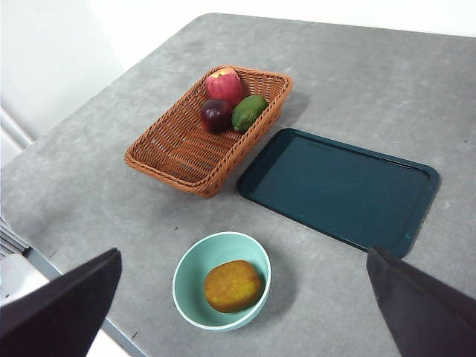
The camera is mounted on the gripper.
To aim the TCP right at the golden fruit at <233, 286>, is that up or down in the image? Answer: down
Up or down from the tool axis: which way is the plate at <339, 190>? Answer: down
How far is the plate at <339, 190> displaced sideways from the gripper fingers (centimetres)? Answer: right: 14.0 centimetres
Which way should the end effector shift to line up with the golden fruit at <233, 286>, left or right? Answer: left
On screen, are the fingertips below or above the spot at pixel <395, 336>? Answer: above
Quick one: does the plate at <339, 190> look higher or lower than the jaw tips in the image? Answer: higher
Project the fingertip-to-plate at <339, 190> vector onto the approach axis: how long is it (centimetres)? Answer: 34.9 centimetres
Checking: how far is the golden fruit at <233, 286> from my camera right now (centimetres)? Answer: 39.7 centimetres
